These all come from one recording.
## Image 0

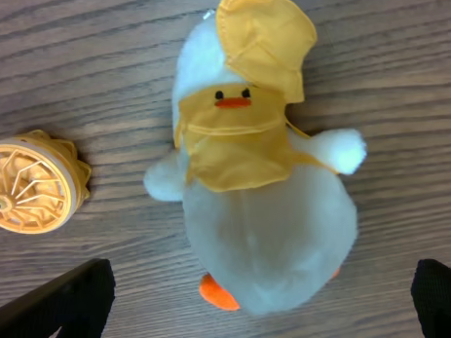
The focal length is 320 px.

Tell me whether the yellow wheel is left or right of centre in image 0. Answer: left
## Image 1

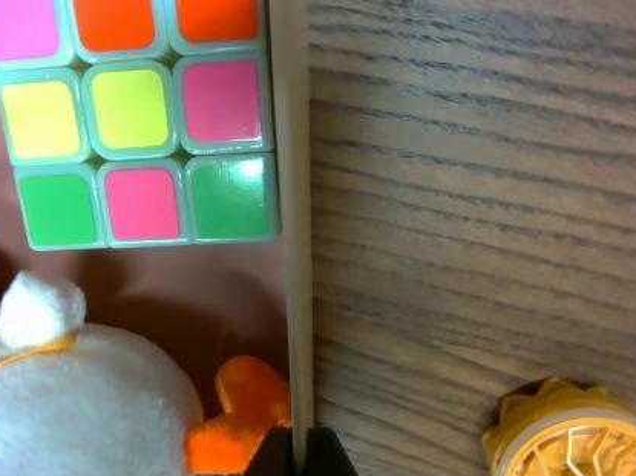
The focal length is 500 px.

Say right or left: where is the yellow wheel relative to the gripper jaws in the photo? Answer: right
